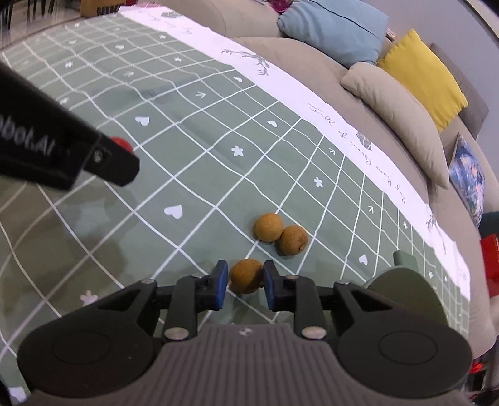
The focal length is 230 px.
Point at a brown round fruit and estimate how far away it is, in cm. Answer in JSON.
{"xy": [246, 275], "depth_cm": 14.0}
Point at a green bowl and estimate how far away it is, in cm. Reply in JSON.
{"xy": [402, 281], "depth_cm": 15.3}
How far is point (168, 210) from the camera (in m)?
0.180
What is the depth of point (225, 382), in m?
0.037
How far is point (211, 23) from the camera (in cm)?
47.4
